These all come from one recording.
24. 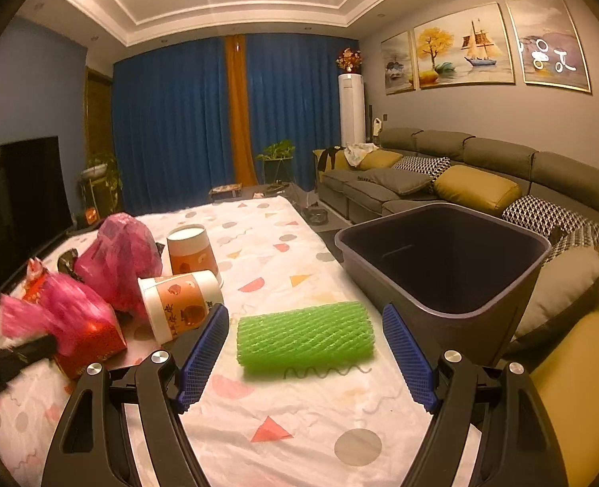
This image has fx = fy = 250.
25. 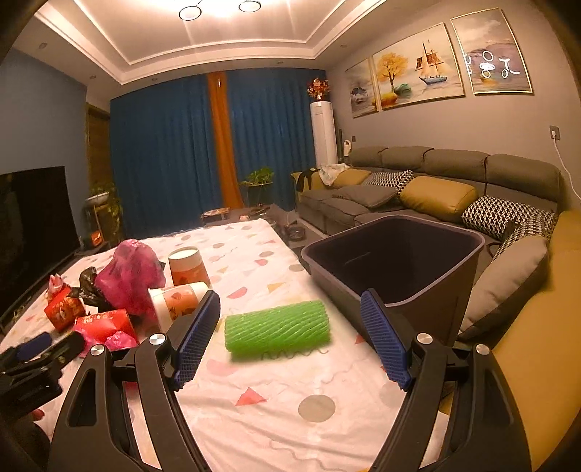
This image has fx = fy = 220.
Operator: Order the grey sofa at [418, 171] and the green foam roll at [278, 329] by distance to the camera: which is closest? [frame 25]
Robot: green foam roll
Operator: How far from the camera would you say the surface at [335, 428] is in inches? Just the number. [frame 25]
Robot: 5.2
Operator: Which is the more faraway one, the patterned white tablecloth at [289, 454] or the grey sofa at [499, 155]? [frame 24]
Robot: grey sofa
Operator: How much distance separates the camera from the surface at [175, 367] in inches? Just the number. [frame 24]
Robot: 2.7
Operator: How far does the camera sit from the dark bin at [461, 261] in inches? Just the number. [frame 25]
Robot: 8.4
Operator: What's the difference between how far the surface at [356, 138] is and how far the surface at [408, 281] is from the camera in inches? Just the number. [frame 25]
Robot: 101.1
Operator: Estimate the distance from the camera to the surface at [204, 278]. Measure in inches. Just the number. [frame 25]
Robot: 13.4
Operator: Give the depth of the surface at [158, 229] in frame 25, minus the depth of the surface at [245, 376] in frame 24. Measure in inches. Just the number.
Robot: 115.0
